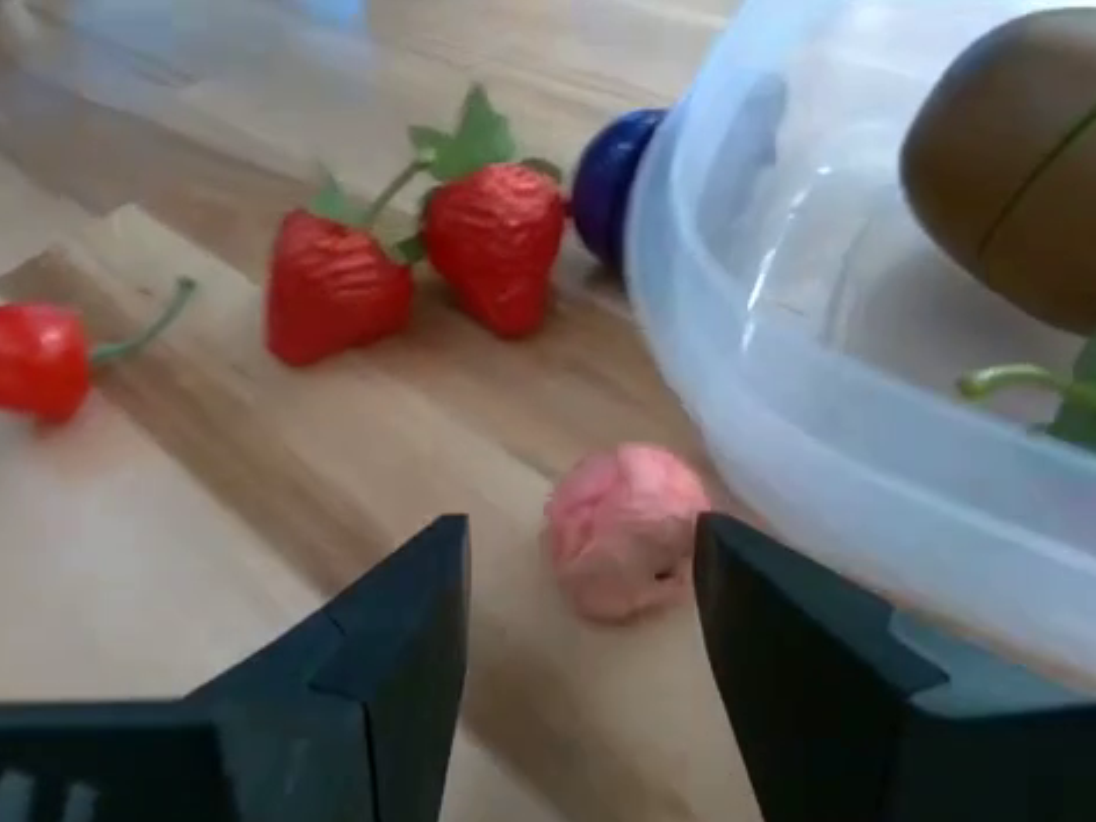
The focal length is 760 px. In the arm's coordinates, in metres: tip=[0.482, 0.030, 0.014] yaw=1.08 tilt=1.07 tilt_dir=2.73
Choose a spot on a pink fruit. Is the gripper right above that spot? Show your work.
Pink fruit: at (623, 530)
Where the gripper would land: (598, 572)
Offset right in the picture: about 0.005 m
Offset up in the picture: about 0.004 m
Picture right, in the arm's axes = (cos(yaw), sin(yaw)) = (cos(1.08), sin(1.08)) = (0.471, 0.882)
Picture up, in the arm's axes = (-sin(yaw), cos(yaw)) = (-0.882, 0.471)
Move = offset right * picture right + offset up * picture up = 0.005 * (0.471, 0.882) + 0.004 * (-0.882, 0.471) = (-0.001, 0.006) m
Target = tip + move = (0.482, 0.030) + (-0.001, 0.006) = (0.481, 0.036) m
Distance to move = sqrt((-0.001)^2 + 0.006^2) = 0.006 m
Lined up (within 0.02 m)? 0.006 < 0.02, so yes
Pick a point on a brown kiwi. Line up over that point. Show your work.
Brown kiwi: at (1064, 159)
Where the gripper would land: (598, 572)
Offset right in the picture: about 0.080 m
Offset up in the picture: about 0.053 m
Picture right, in the arm's axes = (cos(yaw), sin(yaw)) = (cos(1.08), sin(1.08)) = (0.471, 0.882)
Picture up, in the arm's axes = (-sin(yaw), cos(yaw)) = (-0.882, 0.471)
Move = offset right * picture right + offset up * picture up = 0.080 * (0.471, 0.882) + 0.053 * (-0.882, 0.471) = (-0.009, 0.096) m
Target = tip + move = (0.482, 0.030) + (-0.009, 0.096) = (0.473, 0.126) m
Distance to move = sqrt((-0.009)^2 + 0.096^2) = 0.096 m
Lined up to begin with (within 0.02 m)? 0.096 >= 0.02, so no
